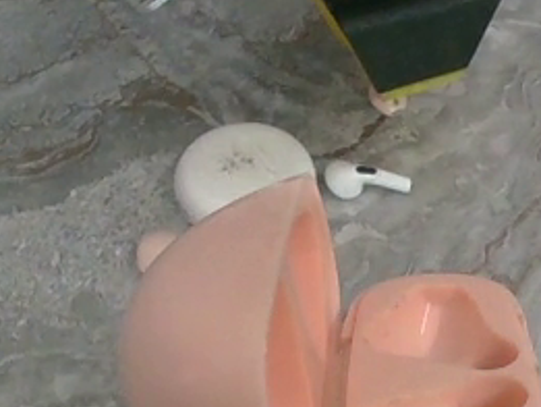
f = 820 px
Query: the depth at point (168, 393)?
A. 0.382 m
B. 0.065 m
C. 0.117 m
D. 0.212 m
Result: B. 0.065 m
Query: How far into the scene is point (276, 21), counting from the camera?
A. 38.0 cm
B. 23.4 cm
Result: A. 38.0 cm
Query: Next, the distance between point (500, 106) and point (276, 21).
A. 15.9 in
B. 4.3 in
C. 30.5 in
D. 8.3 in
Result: B. 4.3 in
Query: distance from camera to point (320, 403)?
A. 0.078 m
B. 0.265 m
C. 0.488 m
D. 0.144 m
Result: A. 0.078 m
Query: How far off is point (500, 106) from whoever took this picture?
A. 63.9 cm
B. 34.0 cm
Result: B. 34.0 cm
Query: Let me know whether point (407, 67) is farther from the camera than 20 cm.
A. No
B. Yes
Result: B. Yes
